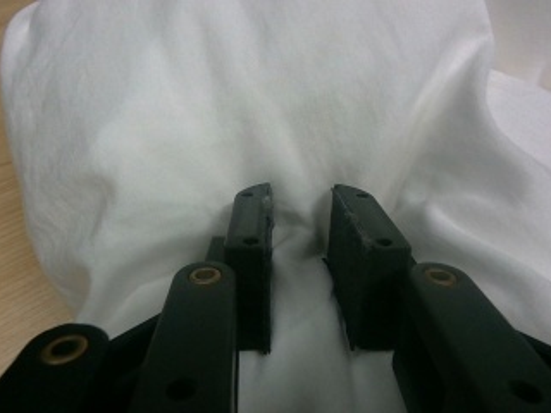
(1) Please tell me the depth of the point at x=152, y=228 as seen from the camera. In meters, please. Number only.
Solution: 0.105
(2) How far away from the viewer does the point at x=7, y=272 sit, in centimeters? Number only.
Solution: 13.9
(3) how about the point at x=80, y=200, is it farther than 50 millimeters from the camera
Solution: yes
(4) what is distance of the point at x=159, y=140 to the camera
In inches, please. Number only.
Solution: 4.2
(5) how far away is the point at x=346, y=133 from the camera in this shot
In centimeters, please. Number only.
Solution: 12.1
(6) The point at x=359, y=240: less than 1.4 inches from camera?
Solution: no
